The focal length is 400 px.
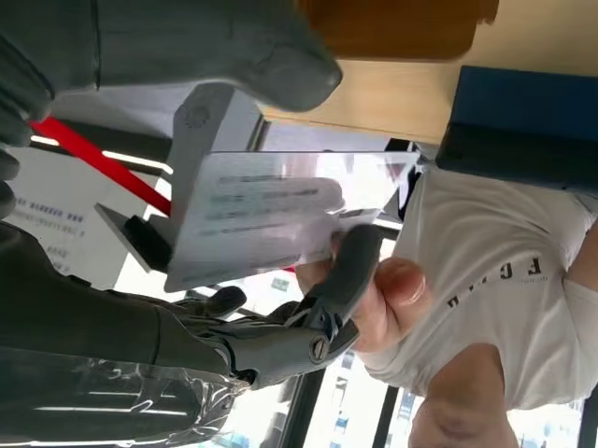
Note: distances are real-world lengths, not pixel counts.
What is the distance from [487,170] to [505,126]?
0.262ft

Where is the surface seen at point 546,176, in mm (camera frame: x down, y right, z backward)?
(-41, 216, -358)

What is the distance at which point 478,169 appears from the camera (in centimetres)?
36.8

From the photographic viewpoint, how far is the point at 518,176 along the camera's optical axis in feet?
1.187

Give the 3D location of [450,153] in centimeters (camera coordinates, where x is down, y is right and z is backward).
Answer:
(-6.5, 13.9, -37.4)

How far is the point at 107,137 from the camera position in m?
3.045

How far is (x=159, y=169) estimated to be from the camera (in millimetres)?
2872

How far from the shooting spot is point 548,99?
0.403m

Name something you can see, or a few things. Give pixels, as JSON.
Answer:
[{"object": "pale ID card", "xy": [264, 225]}]

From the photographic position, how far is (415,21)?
8.94 inches

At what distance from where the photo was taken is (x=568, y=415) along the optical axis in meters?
2.169

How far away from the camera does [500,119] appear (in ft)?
1.356
